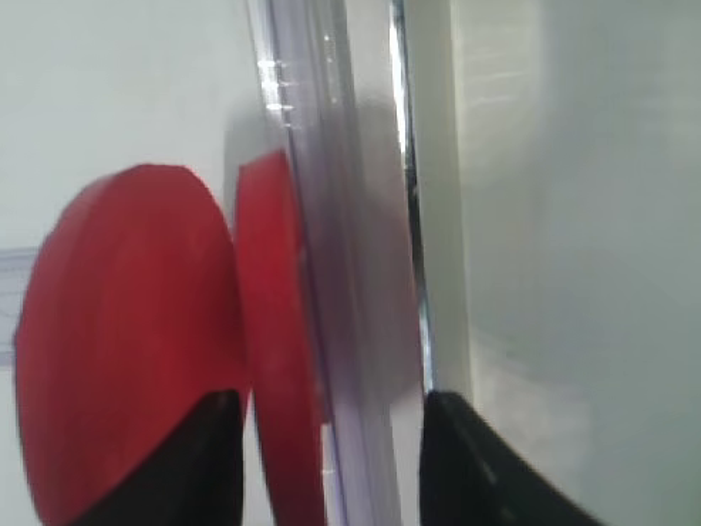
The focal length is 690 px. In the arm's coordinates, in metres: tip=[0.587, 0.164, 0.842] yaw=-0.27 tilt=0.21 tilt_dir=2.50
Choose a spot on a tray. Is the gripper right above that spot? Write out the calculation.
Tray: pixel (350, 320)
Spot straight below the gripper: (331, 419)
Error right in the picture ≈ -0.006 m, after correcting for the viewing angle (in raw pixels, the point is right of the landing spot)
Error up in the picture ≈ -0.005 m, after correcting for the viewing angle (in raw pixels, the point is above the landing spot)
Picture right, in the arm's axes = (cos(yaw), sin(yaw)) = (cos(-0.27), sin(-0.27)) = (0.964, -0.267)
Picture up, in the arm's axes = (-sin(yaw), cos(yaw)) = (0.267, 0.964)
Move = error right × picture right + error up × picture up = -0.006 × (0.964, -0.267) + (-0.005) × (0.267, 0.964) = (-0.007, -0.003) m
Target = tip + move = (0.587, 0.164) + (-0.007, -0.003) = (0.580, 0.161) m
Length of the move = √((-0.007)² + (-0.003)²) = 0.008 m
Lined up (within 0.02 m)? 0.008 < 0.02, so yes
